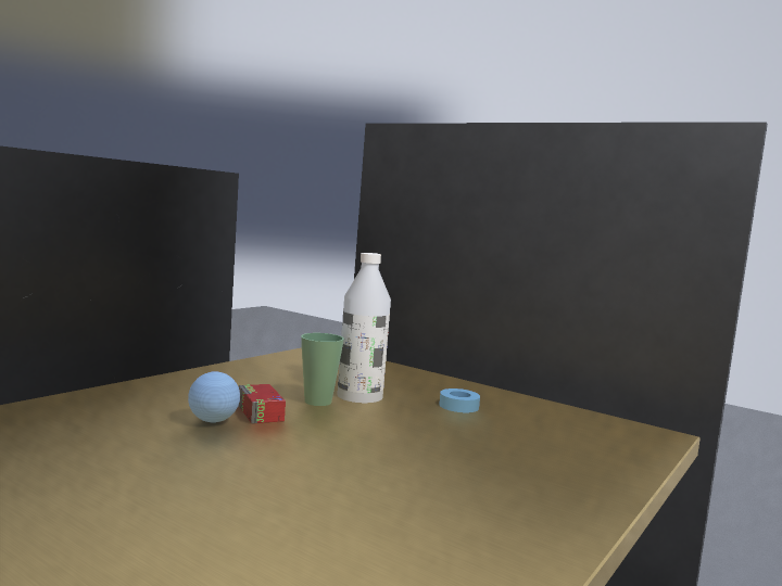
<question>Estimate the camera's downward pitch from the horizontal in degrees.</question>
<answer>7 deg</answer>
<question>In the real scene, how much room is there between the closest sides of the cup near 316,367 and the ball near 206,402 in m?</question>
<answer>0.11 metres</answer>
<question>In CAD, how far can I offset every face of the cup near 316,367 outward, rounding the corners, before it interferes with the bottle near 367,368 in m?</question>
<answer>0.01 metres</answer>
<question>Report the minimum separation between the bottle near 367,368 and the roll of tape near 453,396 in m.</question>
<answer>0.09 metres</answer>
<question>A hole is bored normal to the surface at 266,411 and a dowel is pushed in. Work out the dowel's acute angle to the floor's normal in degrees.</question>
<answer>90 deg</answer>
